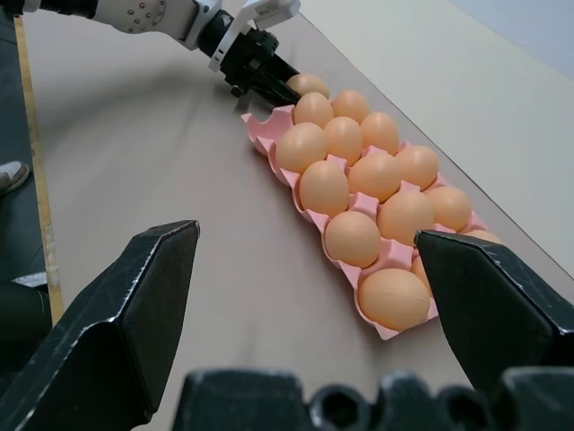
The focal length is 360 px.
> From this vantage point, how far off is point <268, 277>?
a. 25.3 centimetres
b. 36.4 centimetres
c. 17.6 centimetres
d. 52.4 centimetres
a.
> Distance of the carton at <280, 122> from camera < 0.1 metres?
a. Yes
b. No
b.
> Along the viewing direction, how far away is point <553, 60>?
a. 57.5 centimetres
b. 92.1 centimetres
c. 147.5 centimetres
a.
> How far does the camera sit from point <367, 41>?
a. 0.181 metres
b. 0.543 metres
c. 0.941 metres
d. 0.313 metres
b.
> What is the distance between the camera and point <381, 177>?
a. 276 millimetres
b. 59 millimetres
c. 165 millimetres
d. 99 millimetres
a.
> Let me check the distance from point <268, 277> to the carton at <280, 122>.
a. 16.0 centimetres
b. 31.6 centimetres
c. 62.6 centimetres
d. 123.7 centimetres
a.
